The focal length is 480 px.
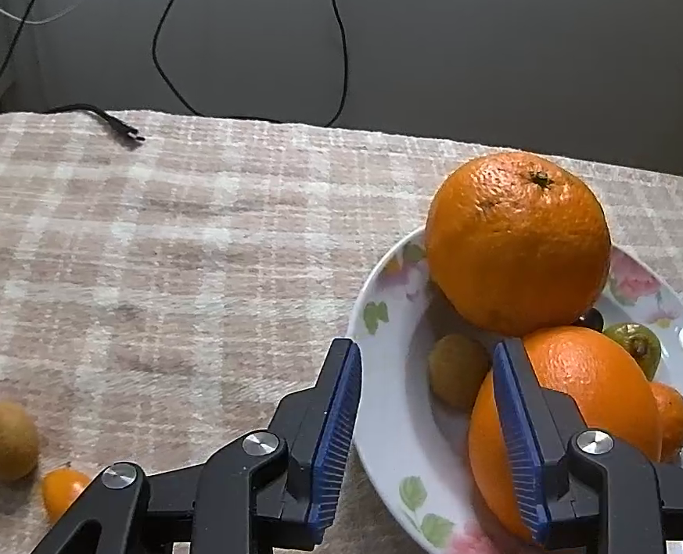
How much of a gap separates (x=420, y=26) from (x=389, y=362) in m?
0.45

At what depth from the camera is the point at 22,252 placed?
0.645 feet

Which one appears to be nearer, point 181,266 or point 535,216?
point 535,216

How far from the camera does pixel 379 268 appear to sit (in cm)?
18.4

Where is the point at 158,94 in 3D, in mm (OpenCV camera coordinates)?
(-229, -211, 524)

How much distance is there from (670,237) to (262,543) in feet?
1.11

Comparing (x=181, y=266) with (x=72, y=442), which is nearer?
(x=72, y=442)

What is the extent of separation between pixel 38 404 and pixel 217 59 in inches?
17.73

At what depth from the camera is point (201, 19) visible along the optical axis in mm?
456

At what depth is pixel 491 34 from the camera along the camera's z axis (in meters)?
0.50

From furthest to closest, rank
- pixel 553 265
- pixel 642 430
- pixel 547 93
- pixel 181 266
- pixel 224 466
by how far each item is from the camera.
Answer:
pixel 547 93, pixel 181 266, pixel 553 265, pixel 642 430, pixel 224 466

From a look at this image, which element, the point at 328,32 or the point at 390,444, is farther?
the point at 328,32

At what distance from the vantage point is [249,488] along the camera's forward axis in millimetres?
75

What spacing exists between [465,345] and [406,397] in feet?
0.10

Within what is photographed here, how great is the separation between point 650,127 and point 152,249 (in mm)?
750

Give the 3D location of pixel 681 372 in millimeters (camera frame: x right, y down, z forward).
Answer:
(159, 51, 185)

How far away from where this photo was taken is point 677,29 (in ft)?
1.58

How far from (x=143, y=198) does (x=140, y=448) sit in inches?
4.99

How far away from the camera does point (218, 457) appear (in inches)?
3.23

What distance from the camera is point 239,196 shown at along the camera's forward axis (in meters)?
0.24

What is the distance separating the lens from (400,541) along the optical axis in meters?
0.15

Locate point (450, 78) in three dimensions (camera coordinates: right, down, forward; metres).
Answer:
(0.131, -0.247, 0.552)

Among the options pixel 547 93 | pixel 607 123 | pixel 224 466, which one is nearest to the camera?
pixel 224 466
